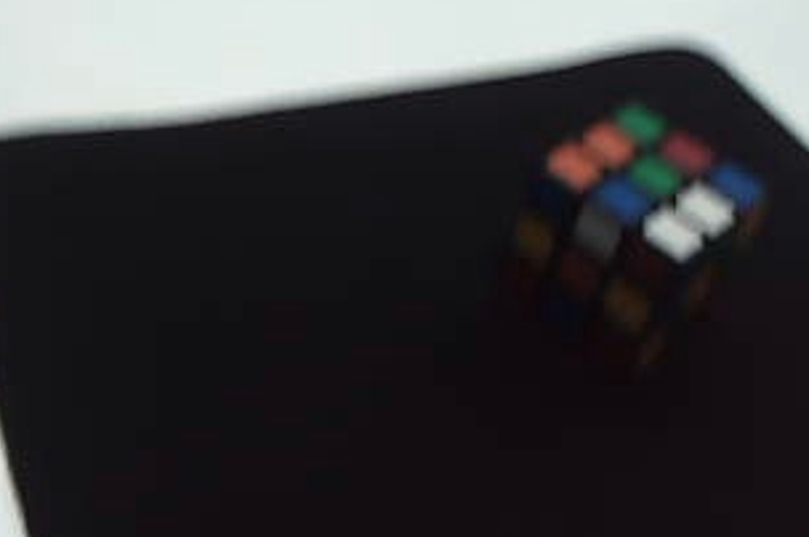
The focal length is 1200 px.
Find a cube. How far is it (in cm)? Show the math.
Position in the image: (632, 219)
Endpoints: (558, 324), (693, 136)
Size in the image = √((693 - 558)² + (324 - 136)²) = 231 px
Physical size ≈ 8.0 cm
Depth = focal length · physical size / size in the image = 1200 · 8.0 / 231 = 41.6 cm
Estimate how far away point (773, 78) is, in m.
0.565
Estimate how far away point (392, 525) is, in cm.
35.8
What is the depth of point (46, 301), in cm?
40.8
